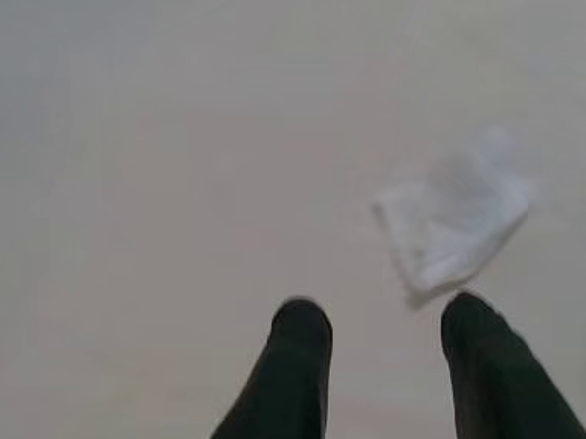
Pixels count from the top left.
quick q: the tissue seen at (455, 215) under 20 cm from the cam? Write 1 for yes and 0 for no.
0
quick q: point (63, 435) under 15 cm from the cam? Write 1 for yes and 0 for no.
0
quick q: point (272, 233) under 60 cm from the cam? Write 1 for yes and 0 for no.
1
quick q: point (464, 41) under 100 cm from the cam? Write 1 for yes and 0 for no.
1
quick q: point (261, 182) under 50 cm from the cam? Write 1 for yes and 0 for no.
1
quick q: point (373, 201) under 20 cm from the cam? Write 1 for yes and 0 for no.
0
What distance separates point (173, 351) from the camera?
It's about 31.1 cm away.
